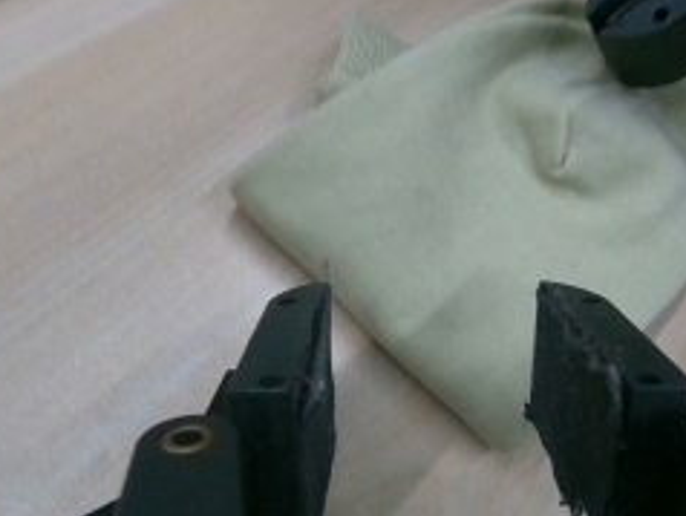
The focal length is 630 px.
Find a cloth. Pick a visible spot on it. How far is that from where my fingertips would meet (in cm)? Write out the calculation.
Where the fingertips would meet: pixel (439, 330), depth ~ 11.4 cm
Cloth: pixel (485, 174), depth ~ 13.2 cm
Forward = object depth - fingertip depth = 13.2 - 11.4 = 1.8 cm
Right of the fingertips ~ 1.1 cm
Down from the fingertips ~ -3.2 cm
Straight-line distance = sqrt(forward**2 + right**2 + down**2) = sqrt(1.8**2 + 1.1**2 + (-3.2)**2) = 3.8 cm
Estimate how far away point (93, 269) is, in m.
0.126
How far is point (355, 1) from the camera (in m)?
0.175
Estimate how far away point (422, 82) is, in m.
0.134
